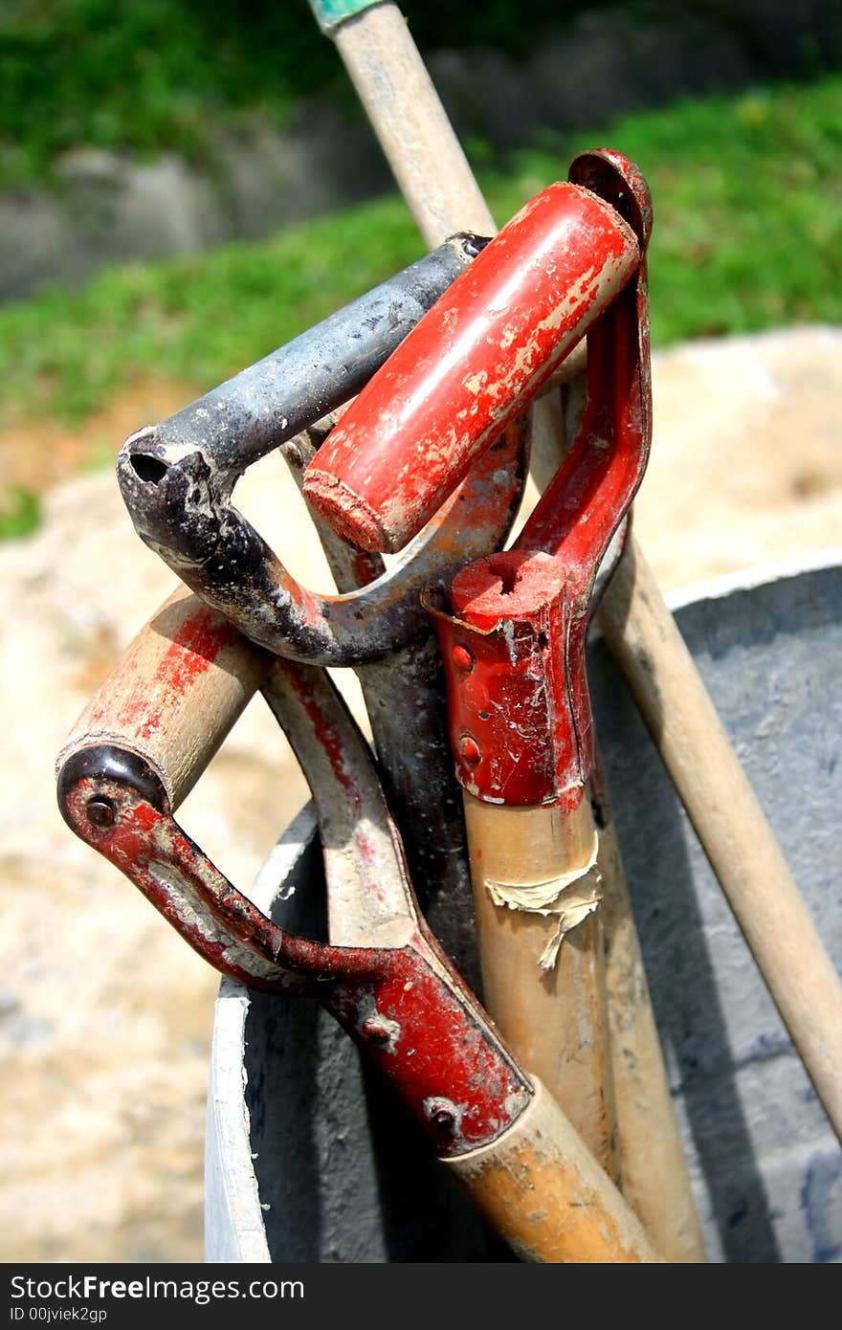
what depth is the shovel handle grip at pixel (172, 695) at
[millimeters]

roughly 826 mm

